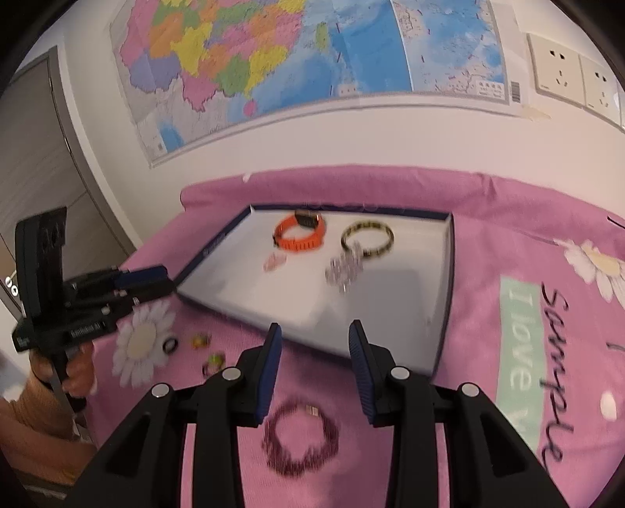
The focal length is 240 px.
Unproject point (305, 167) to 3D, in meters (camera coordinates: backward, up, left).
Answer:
(-0.394, 0.181, 0.015)

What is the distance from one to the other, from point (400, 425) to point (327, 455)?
0.112 metres

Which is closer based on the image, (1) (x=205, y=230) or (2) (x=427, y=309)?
(2) (x=427, y=309)

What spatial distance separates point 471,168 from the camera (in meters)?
0.263

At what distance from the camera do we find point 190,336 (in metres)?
0.236

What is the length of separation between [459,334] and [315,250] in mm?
183

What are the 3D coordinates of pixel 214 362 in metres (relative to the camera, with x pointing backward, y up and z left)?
(-0.200, -0.087, 0.094)

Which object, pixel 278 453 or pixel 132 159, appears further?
pixel 132 159

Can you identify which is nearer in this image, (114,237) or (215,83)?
(215,83)

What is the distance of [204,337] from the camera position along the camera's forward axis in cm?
22.3

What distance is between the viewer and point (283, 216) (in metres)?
0.347

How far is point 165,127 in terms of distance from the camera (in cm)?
46.7

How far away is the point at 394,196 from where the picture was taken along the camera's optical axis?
0.333m

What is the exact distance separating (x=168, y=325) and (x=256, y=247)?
159 millimetres

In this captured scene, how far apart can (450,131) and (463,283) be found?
0.691 feet

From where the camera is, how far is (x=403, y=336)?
18.0 cm

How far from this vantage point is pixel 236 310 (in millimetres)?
246
